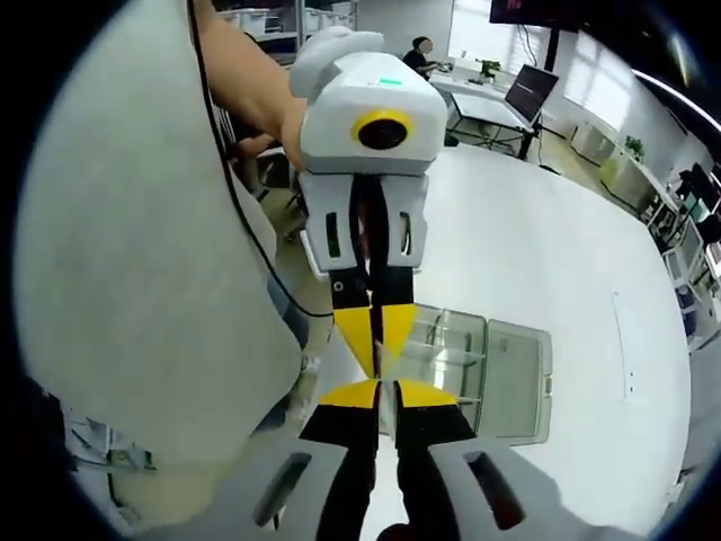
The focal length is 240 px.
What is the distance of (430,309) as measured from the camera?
289 mm

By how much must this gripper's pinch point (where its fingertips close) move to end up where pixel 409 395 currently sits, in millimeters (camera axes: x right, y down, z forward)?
(2, -5, -39)

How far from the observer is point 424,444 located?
0.057 m

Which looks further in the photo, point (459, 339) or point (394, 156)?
point (459, 339)

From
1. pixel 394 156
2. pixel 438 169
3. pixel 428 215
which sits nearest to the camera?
pixel 394 156

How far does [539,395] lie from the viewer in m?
0.241

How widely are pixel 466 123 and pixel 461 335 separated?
288.6cm

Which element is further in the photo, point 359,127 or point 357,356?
point 357,356

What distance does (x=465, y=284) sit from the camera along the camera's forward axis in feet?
1.190

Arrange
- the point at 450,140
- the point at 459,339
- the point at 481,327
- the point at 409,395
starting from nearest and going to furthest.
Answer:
the point at 409,395
the point at 481,327
the point at 459,339
the point at 450,140

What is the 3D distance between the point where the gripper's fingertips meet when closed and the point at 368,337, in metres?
0.026

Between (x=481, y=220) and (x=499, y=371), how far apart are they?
0.308 meters

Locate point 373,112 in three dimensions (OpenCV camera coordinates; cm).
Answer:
(-0.2, -6.6, 8.2)

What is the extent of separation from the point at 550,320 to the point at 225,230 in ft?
1.524

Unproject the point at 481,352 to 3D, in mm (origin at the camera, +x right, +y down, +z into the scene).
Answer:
(128, 98, 264)

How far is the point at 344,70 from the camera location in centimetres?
7.7

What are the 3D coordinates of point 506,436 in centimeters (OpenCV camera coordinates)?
(15.7, 20.1, 20.9)

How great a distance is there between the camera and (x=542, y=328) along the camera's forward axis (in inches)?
12.42

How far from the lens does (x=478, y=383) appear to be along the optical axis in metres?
0.243

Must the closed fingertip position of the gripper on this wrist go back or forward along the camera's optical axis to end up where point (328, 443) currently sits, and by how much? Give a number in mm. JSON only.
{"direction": "back", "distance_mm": 72}

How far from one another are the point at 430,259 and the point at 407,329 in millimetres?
270

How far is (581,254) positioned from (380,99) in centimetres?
59.1

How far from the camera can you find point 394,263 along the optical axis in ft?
0.448

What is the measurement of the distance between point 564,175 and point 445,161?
2.913 m

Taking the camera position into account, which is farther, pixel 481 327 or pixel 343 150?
pixel 481 327

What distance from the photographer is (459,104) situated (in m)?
0.669

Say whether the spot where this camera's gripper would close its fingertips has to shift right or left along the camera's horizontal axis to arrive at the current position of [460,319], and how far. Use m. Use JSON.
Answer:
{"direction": "right", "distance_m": 0.095}
